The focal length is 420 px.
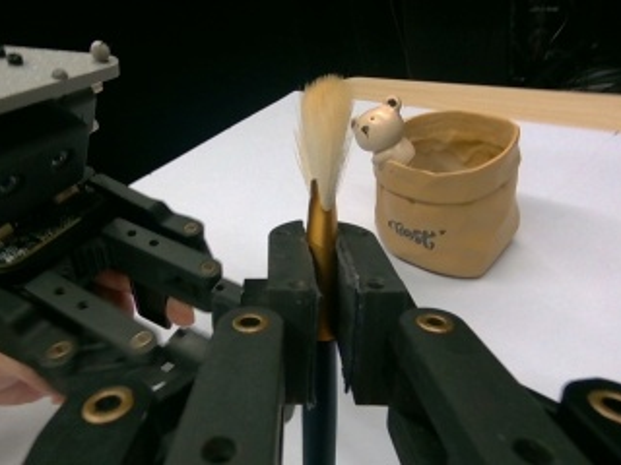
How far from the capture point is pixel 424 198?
226mm

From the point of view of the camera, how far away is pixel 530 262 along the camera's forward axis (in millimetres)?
252

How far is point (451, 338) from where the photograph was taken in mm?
68

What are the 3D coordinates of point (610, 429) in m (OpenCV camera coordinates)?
(0.037, 0.024, 0.054)

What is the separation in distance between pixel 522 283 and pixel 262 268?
0.550ft

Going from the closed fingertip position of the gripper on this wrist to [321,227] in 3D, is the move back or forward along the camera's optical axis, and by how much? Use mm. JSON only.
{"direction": "back", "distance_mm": 18}

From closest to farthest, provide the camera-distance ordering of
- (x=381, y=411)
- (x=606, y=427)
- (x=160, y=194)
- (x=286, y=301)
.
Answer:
(x=606, y=427) < (x=286, y=301) < (x=381, y=411) < (x=160, y=194)

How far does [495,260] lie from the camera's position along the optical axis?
0.25 m

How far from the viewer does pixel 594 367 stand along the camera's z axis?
0.640 feet

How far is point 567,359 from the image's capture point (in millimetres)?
201

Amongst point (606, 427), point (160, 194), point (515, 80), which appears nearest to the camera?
point (606, 427)

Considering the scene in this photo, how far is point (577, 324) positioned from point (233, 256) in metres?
0.23

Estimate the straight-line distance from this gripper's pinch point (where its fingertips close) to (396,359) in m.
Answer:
0.04

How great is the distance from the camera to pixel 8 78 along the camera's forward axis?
11.7 centimetres

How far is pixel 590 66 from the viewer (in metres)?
1.56

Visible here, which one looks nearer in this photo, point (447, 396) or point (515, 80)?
point (447, 396)

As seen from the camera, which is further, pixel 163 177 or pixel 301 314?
pixel 163 177

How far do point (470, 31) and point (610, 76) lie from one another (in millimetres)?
546

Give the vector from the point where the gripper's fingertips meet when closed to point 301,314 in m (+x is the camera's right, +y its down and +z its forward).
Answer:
(-0.003, 0.008, -0.037)

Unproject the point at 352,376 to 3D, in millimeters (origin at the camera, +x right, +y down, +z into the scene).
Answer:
(8, 27, 81)

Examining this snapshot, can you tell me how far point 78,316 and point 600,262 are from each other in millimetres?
255

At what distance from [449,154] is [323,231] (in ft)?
0.65

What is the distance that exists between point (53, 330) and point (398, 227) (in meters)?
0.19

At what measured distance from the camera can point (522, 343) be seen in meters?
0.21

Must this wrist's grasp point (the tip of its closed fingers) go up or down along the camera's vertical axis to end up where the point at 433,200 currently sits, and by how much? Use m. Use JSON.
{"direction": "up", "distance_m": 0.023}

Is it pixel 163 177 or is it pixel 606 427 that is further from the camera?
pixel 163 177

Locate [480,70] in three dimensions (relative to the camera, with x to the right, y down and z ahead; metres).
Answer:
(0.599, -0.576, 1.533)
